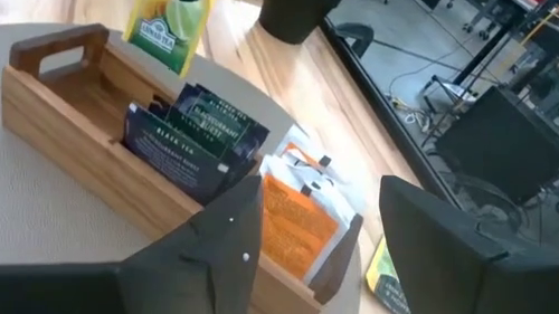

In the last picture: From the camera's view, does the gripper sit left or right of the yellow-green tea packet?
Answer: Right.
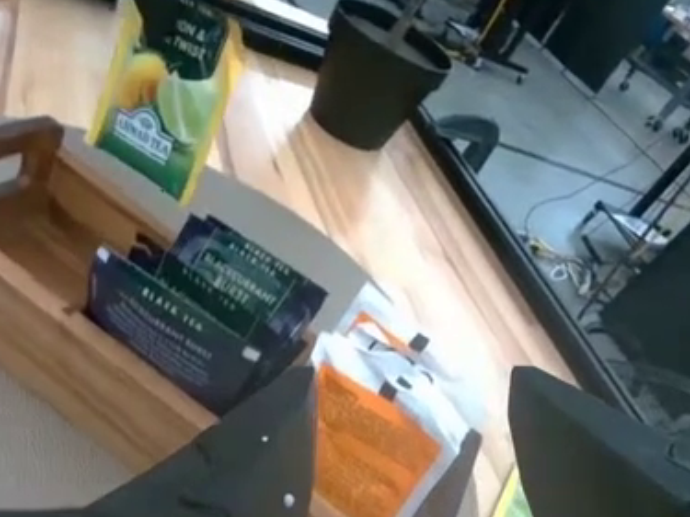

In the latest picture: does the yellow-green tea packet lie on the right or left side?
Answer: Left.
